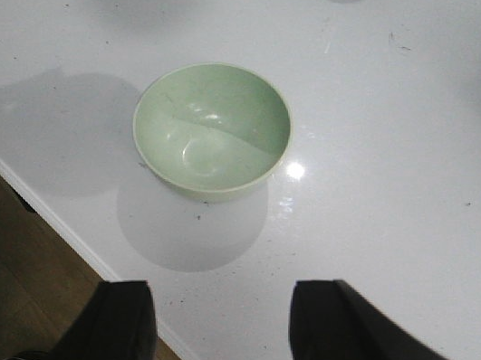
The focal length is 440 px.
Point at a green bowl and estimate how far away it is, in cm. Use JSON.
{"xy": [211, 123], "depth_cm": 41.9}
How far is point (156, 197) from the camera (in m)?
0.40
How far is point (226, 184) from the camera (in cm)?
39.7
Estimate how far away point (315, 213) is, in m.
0.40
